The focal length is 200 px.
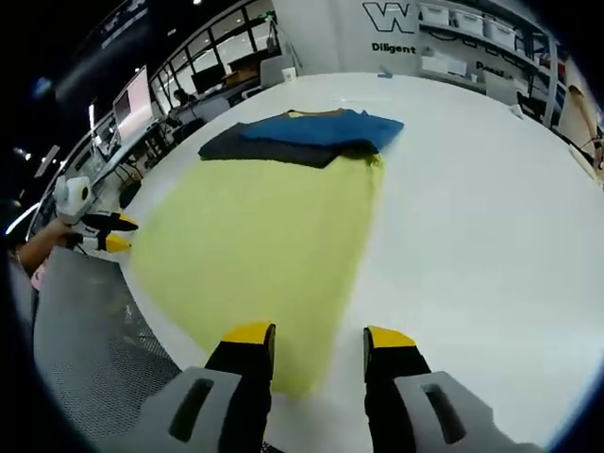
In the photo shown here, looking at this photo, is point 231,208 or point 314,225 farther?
point 231,208

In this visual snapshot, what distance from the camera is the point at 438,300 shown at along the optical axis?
122mm

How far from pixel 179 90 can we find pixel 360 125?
154.73 inches

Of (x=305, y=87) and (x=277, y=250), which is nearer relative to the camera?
(x=277, y=250)

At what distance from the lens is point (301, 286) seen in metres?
0.152

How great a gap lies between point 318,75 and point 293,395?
3.856 ft

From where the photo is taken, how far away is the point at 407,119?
30.6 cm

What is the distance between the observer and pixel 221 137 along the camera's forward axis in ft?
1.203

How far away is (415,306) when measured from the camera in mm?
125

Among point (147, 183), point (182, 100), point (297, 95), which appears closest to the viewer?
point (147, 183)

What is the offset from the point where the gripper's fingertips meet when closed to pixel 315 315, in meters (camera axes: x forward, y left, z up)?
(0.009, 0.009, -0.002)

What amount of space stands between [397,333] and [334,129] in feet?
0.969

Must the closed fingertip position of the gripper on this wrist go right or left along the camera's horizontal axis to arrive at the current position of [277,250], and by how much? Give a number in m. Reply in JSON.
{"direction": "left", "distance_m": 0.043}

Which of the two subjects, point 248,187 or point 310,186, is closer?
point 310,186

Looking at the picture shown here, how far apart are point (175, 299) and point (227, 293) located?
0.234 ft

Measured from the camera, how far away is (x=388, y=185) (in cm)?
20.2

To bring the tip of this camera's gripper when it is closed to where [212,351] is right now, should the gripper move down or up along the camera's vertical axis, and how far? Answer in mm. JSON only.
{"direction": "down", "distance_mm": 40}

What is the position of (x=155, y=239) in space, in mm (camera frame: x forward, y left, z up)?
(233, 239, -4)

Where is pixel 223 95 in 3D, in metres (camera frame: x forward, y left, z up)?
(1.610, 0.979, 1.532)

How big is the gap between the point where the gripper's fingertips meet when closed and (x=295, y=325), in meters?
0.026

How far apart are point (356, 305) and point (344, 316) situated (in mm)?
12

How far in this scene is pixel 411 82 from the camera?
21.26 inches

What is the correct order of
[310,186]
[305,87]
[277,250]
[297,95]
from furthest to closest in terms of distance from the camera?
[305,87]
[297,95]
[310,186]
[277,250]

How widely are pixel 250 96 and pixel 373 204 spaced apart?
2.396 meters

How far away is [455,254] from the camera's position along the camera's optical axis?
0.140m

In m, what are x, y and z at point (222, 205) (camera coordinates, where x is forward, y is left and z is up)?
(0.237, 0.117, 0.040)

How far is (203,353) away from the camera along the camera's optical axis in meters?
0.129
